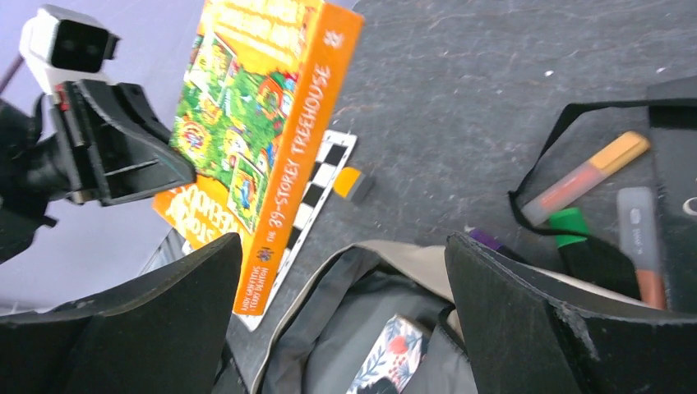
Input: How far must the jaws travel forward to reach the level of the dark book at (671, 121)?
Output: The dark book at (671, 121) is 158 mm ahead.
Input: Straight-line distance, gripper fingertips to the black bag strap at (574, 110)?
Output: 316 mm from the fingertips.
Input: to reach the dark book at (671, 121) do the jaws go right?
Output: yes
